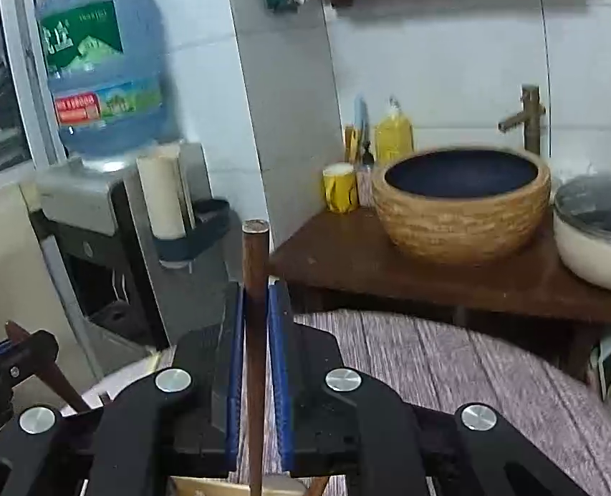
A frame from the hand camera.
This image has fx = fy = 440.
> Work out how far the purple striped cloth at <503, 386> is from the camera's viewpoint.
~53.3cm
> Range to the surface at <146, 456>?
~6.6cm
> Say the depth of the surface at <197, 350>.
~9.8cm
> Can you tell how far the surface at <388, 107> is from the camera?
~109.8cm
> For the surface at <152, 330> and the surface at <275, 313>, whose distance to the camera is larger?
The surface at <152, 330>
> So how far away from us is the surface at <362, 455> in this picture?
~7.1cm
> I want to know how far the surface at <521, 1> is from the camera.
~83.0cm
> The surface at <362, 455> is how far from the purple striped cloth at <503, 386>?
~55.2cm
